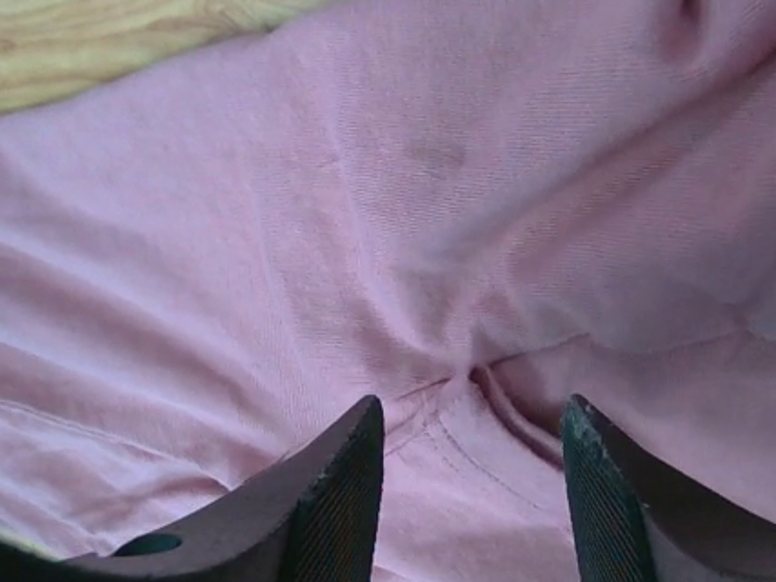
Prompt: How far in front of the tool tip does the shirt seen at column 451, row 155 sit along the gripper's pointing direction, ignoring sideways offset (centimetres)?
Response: 3.3 cm

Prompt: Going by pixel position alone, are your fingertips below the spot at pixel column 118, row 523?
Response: no

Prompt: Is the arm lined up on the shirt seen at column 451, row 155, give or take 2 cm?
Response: no

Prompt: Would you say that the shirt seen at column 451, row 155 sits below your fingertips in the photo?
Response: no

